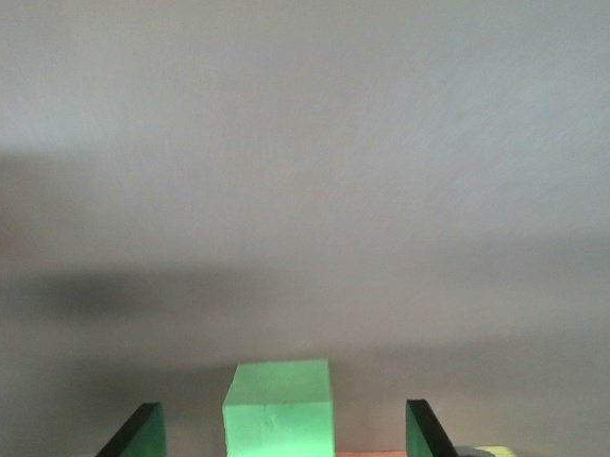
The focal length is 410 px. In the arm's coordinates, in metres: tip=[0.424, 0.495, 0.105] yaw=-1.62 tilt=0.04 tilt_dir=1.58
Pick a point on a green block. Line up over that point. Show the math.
Green block: at (276, 409)
Spot straight below the gripper: (302, 329)
Gap right in the picture: about -0.010 m
Gap up in the picture: about -0.024 m
Picture right, in the arm's axes = (cos(yaw), sin(yaw)) = (cos(-1.62), sin(-1.62)) = (-0.049, -0.999)
Picture up, in the arm's axes = (-sin(yaw), cos(yaw)) = (0.999, -0.049)
Move = gap right * picture right + gap up * picture up = -0.010 * (-0.049, -0.999) + (-0.024) * (0.999, -0.049) = (-0.023, 0.011) m
New position = tip + move = (0.424, 0.495) + (-0.023, 0.011) = (0.401, 0.506) m
Length of the move = sqrt((-0.023)^2 + 0.011^2) = 0.025 m
Already lined up (within 0.02 m)? 0.025 >= 0.02, so no
